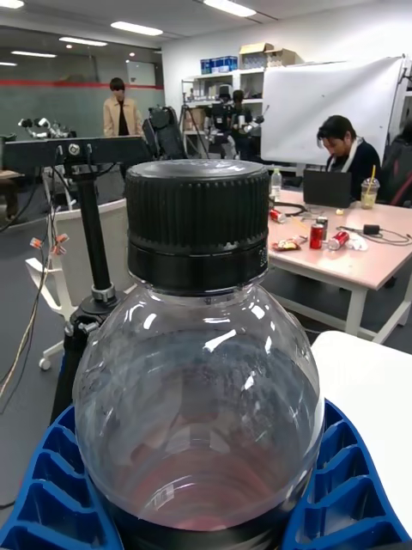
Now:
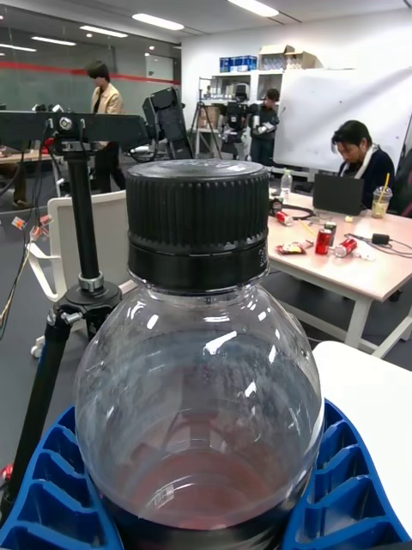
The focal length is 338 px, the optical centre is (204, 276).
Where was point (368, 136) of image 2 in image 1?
[352, 129]
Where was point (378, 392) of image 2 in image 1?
[378, 374]
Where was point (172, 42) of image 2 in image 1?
[153, 47]
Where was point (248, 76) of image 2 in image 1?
[230, 77]
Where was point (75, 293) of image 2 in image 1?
[90, 304]
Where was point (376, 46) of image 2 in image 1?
[353, 39]
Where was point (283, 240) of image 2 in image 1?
[278, 237]
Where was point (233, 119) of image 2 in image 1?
[219, 121]
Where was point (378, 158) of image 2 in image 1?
[363, 150]
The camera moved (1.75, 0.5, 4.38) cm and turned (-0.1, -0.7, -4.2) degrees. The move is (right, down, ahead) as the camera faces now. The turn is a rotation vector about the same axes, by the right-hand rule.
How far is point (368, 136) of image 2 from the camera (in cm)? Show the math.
In image 1: (352, 129)
Lens distortion: small
Corrected for the turn = (352, 129) rotated by (0.1, 0.7, 4.2) degrees = (368, 139)
Disparity in y = 139 − 136 = 3 px, too small to triangulate
Depth ≈ 228.2 cm
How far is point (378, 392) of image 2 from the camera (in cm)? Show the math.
In image 1: (378, 374)
Lens distortion: small
Corrected for the turn = (378, 374) rotated by (0.1, 0.7, 4.2) degrees = (375, 387)
Disparity in y = 387 − 392 = -5 px, too small to triangulate
Depth ≈ 59.8 cm
